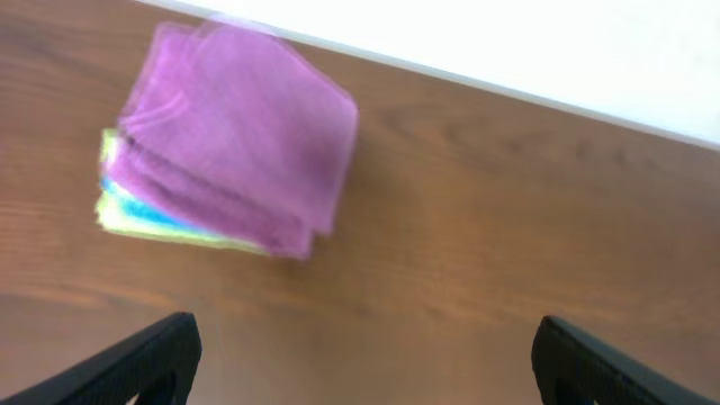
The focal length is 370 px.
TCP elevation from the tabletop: 0.273 metres
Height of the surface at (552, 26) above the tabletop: 0.103 metres
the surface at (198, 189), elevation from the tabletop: 0.107 metres
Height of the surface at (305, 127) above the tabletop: 0.123 metres
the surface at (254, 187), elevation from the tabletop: 0.112 metres
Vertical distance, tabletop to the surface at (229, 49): 0.151 metres
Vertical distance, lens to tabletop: 0.369 metres
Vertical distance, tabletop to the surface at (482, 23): 0.078 metres
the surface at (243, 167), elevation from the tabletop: 0.121 metres
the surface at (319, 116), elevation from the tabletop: 0.123 metres
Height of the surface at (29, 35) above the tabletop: 0.000 metres
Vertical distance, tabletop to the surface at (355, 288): 0.000 metres
